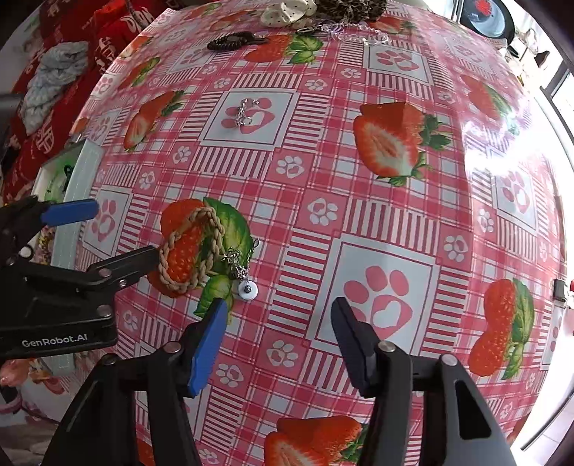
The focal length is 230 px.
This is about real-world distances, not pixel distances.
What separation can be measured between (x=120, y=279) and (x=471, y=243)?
0.22 metres

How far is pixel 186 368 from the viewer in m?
0.06

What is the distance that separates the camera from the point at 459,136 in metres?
0.14

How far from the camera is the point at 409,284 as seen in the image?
0.412 ft

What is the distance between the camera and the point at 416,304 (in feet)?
0.40

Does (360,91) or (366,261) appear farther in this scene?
(360,91)

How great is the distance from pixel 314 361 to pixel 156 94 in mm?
329

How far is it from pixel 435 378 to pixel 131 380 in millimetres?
106

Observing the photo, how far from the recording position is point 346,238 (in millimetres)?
139

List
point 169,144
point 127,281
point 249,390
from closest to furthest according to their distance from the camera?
point 127,281 → point 249,390 → point 169,144

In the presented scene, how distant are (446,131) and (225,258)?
0.20m

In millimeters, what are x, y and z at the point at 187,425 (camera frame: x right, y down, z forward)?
(-26, 50, 39)

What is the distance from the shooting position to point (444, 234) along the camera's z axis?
0.13 metres

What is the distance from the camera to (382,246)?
13.4cm

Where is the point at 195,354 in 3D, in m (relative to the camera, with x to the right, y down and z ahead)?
(-0.032, 0.042, 0.067)

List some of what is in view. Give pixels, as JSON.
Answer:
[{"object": "clear chain", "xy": [359, 34]}]

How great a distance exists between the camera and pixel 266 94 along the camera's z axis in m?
0.18

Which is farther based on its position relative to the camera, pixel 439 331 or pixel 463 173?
pixel 463 173
